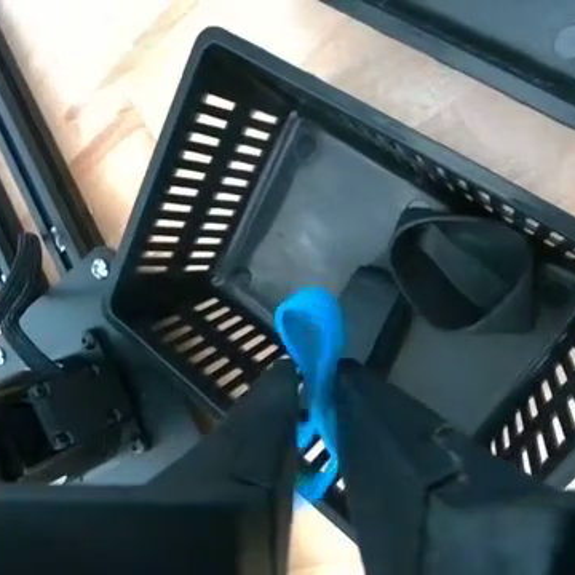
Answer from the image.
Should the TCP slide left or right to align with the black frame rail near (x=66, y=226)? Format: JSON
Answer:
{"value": "left"}
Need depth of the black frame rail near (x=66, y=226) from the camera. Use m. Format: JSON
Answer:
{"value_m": 0.261}
